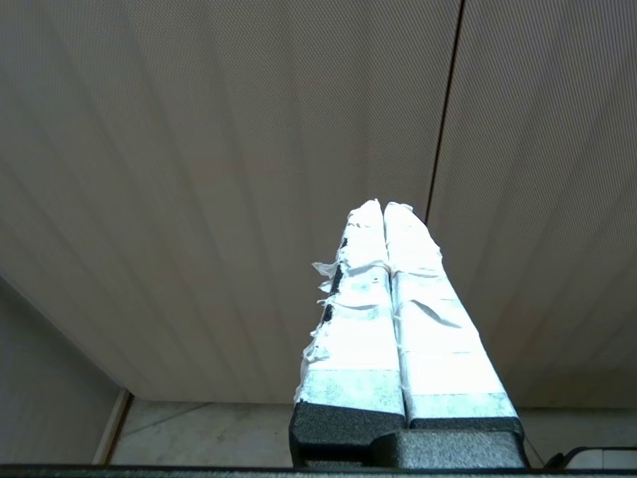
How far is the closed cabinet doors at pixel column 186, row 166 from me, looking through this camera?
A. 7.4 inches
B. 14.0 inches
B.
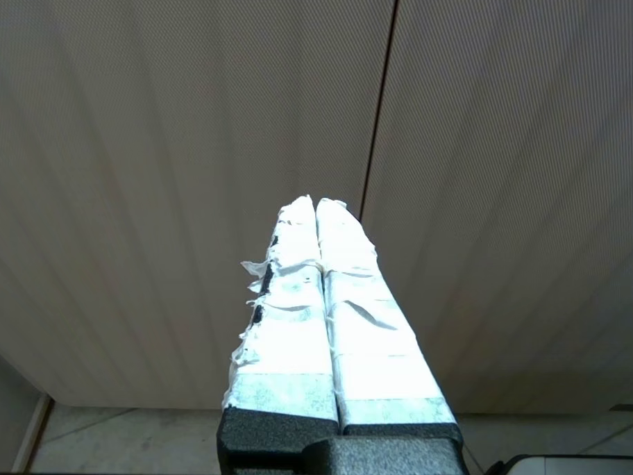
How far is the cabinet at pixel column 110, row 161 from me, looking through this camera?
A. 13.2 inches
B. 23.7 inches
A.
